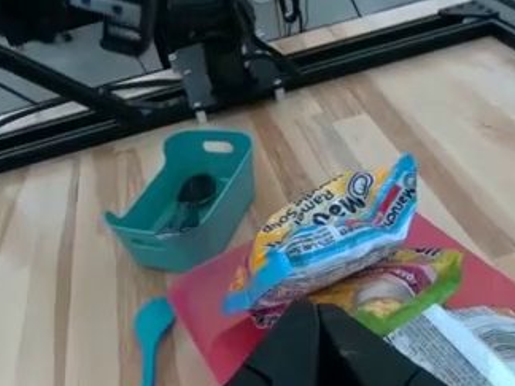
**For a 4in opening, is the teal basket narrow enough? Yes or no?**
No.

**The teal basket or the snack packet @ [340, 227]: which one is farther away from the camera?**
Farther: the teal basket

